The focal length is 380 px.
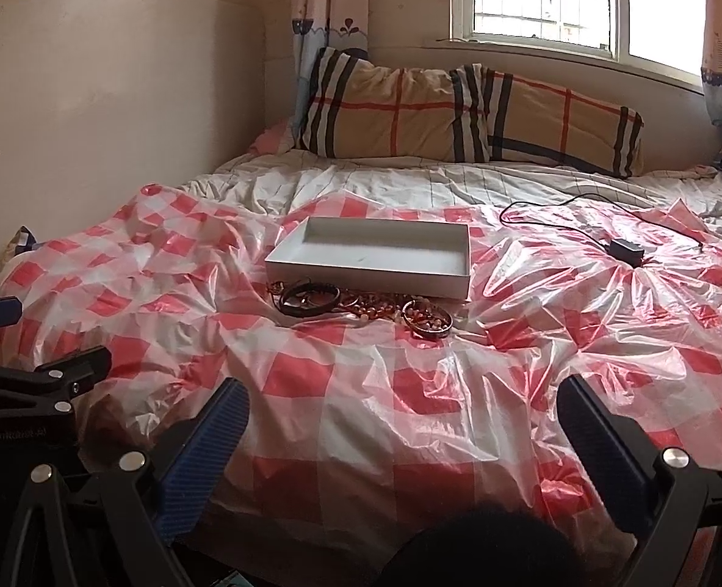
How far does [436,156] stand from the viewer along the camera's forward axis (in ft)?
3.67

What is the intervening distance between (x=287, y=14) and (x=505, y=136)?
1014 millimetres

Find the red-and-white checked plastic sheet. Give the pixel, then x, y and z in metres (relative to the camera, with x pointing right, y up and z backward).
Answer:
[522, 386], at (0.138, -0.083, -0.299)

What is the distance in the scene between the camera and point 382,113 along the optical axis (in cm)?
111.1

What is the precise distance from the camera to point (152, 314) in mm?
406

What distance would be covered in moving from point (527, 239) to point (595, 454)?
57.1 cm

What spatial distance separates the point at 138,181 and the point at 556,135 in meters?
1.28

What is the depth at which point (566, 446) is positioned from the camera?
254mm

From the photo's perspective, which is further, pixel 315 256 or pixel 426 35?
pixel 426 35

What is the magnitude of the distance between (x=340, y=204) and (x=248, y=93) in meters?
0.90

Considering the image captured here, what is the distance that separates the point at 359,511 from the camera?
24.6cm

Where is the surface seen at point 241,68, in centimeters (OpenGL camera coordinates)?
(-48.4, 84.9, -120.4)

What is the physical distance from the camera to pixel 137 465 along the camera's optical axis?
2.68 inches

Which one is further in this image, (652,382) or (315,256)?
(315,256)

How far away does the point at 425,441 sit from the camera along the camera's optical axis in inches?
10.31

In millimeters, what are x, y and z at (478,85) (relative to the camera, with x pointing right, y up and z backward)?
(378, 697, -1074)

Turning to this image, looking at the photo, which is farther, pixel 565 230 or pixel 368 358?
pixel 565 230

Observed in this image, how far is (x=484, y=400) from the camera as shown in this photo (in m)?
0.29
